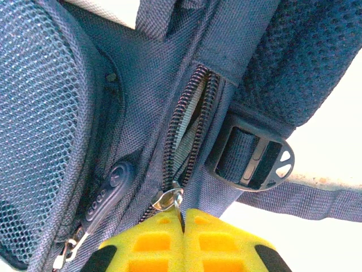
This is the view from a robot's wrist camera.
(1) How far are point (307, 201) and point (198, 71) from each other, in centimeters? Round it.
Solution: About 14 centimeters.
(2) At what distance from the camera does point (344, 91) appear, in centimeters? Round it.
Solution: About 14 centimeters.
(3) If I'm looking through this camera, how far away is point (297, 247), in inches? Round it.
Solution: About 7 inches.
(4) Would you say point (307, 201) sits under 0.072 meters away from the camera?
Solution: No.
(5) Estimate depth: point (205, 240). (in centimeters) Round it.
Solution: About 7 centimeters.
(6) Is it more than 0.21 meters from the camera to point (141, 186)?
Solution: No.
